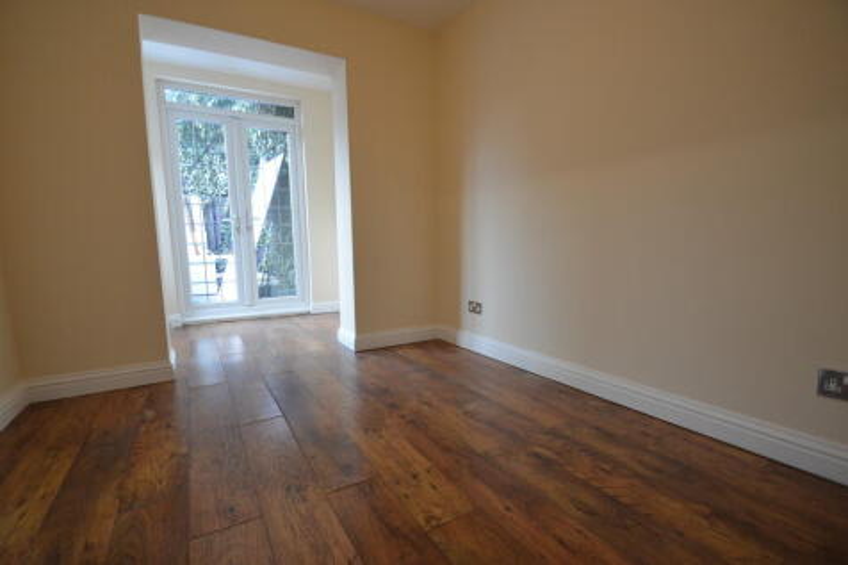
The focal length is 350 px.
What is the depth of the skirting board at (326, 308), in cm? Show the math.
Edge pixels: (309, 308), (340, 306)
True size ≈ 37.3 cm
Apparent size = √((340 - 309)² + (308 - 306)²) = 31 px
Depth = focal length · true size / apparent size = 350 · 37.3 / 31 = 421.1 cm
